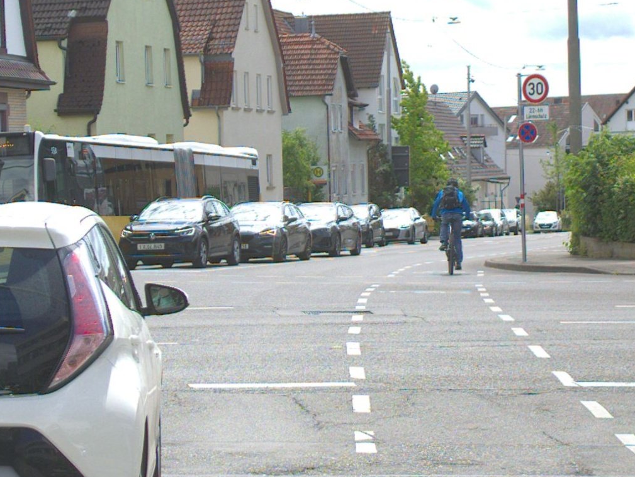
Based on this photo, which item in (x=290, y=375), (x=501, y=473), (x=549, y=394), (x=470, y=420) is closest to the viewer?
(x=501, y=473)

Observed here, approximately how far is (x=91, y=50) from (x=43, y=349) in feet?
191

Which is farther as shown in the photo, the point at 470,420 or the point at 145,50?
the point at 145,50

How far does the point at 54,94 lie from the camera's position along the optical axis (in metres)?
65.2

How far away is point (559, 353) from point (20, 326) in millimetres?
11952

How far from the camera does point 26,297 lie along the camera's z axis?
26.6 feet

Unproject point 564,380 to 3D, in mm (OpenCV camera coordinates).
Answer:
(1959, 1116, 17232)

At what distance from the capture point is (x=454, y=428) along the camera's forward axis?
46.2ft

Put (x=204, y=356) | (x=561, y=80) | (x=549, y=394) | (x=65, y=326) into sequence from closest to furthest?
(x=65, y=326) < (x=549, y=394) < (x=204, y=356) < (x=561, y=80)

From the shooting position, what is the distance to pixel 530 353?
63.4 feet

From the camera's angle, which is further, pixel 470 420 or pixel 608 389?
pixel 608 389

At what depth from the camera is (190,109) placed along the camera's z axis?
72.4m

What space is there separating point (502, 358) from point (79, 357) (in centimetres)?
1134

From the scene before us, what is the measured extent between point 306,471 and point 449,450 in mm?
1396

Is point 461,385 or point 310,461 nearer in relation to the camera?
point 310,461

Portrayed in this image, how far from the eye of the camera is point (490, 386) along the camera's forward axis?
16669mm

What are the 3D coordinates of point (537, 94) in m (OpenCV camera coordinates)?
(4.31, -2.81, 42.59)

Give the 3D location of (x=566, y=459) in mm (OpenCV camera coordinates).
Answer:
(1470, 1293, 12835)

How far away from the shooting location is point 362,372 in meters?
17.5

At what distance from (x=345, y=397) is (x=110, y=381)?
8114 mm

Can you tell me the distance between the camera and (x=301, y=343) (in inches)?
782

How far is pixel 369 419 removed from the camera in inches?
569

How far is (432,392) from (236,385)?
1494 millimetres
